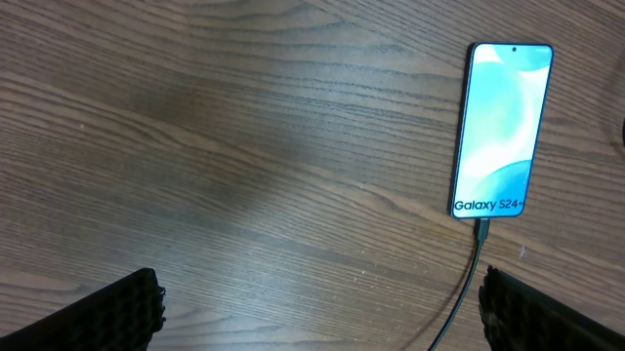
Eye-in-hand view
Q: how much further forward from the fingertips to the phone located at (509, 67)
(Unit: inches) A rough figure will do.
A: 8
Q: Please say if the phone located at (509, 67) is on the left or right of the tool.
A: right
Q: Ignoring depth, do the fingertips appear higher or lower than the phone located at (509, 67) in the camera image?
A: lower
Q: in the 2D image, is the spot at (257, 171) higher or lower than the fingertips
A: higher
